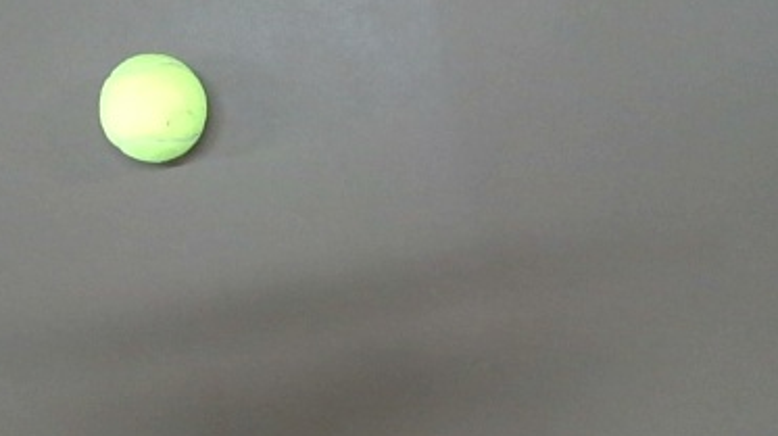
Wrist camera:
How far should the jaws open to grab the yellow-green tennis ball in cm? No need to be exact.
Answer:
About 7 centimetres.
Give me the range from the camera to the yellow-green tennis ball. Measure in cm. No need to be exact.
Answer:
The camera is 53 centimetres from the yellow-green tennis ball.
